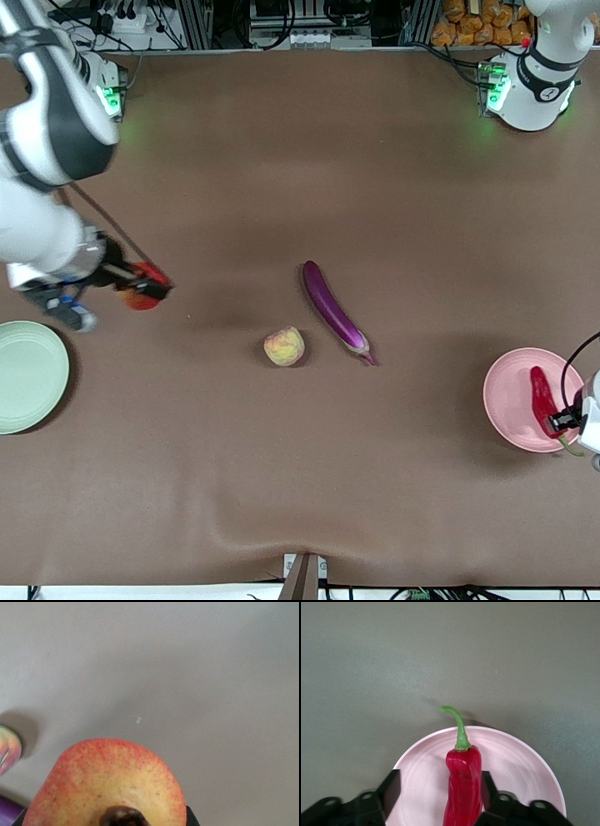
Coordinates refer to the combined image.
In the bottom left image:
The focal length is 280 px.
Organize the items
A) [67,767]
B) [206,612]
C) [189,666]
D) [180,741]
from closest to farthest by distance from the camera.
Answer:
[67,767] → [206,612] → [189,666] → [180,741]

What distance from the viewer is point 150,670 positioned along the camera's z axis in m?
0.35

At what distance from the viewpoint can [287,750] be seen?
0.38 m

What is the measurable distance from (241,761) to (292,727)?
0.252 feet

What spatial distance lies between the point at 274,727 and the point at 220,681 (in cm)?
9.4

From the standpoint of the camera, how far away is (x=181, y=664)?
349 mm

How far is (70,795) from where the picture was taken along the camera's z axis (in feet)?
0.35

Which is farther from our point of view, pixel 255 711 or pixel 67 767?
pixel 255 711

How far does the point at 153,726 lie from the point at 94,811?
0.28m

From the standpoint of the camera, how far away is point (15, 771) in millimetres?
419

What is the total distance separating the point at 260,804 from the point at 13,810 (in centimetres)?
37.1

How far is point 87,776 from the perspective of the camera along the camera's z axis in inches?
4.30

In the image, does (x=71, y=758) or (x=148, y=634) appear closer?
(x=71, y=758)

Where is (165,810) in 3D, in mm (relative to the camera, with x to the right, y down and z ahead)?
(7, 40, 114)

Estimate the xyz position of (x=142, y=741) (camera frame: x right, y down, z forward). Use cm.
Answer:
(-1.1, 3.8, 38.9)

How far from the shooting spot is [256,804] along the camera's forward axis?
41.3 centimetres

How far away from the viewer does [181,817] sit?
12.2 cm
